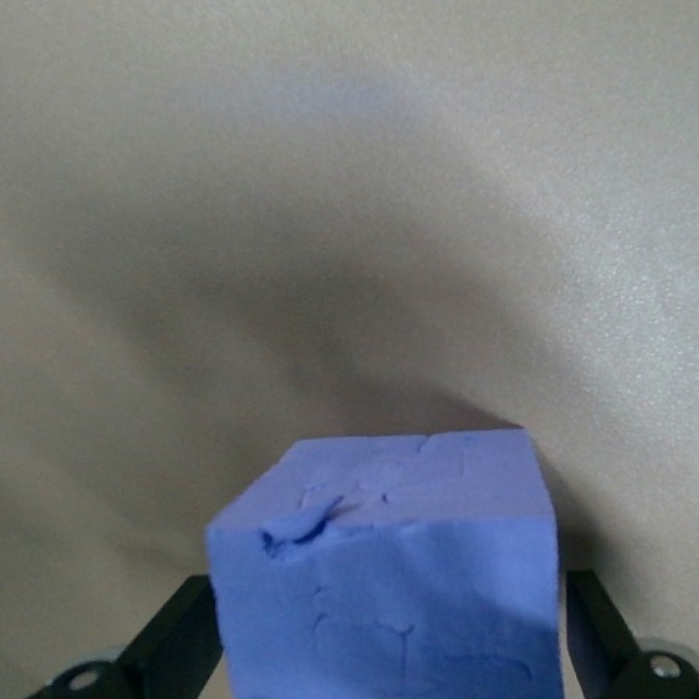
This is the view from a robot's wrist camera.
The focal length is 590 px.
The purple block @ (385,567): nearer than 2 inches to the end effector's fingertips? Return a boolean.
False
